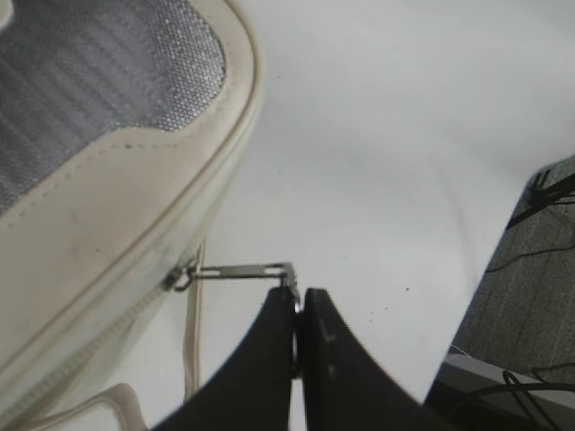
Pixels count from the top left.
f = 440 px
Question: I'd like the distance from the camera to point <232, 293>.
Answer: Approximately 9.8 inches

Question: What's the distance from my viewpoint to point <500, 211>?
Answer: Approximately 12.0 inches

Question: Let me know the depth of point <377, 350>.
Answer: Approximately 10.0 inches

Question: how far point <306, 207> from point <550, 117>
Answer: Approximately 8.5 inches

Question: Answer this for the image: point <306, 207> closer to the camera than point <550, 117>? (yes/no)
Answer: Yes

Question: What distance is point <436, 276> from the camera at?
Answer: Approximately 10.9 inches

